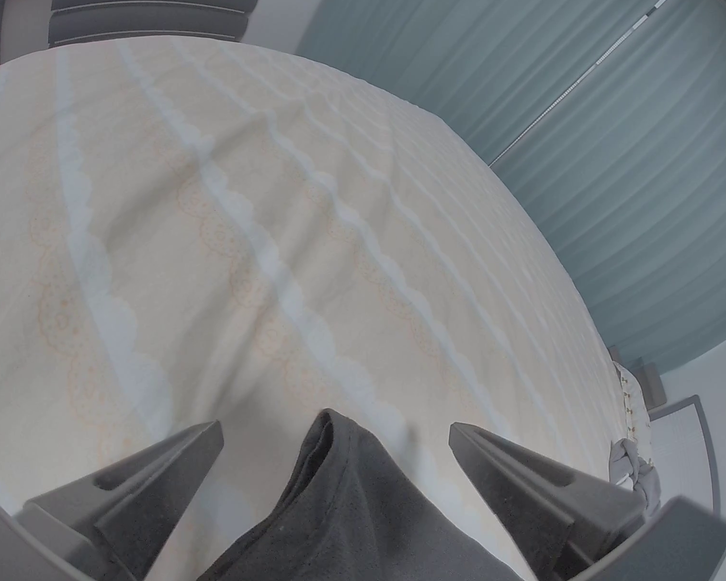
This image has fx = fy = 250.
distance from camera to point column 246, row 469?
2.7in
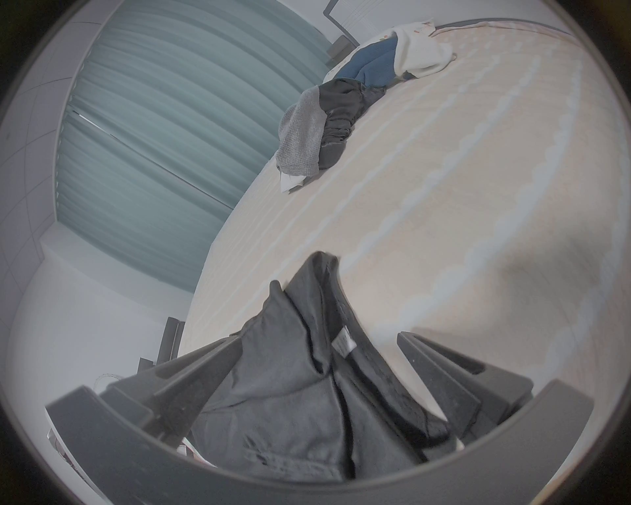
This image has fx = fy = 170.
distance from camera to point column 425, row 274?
4.2in
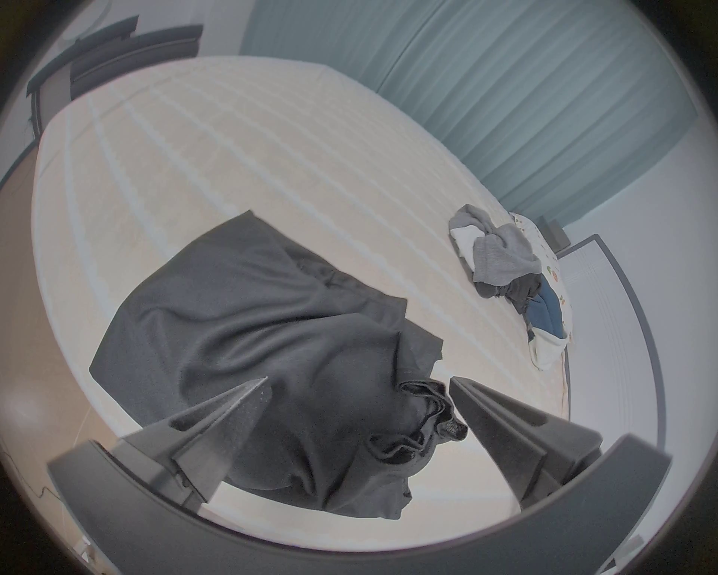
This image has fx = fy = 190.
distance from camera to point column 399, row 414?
6.5in
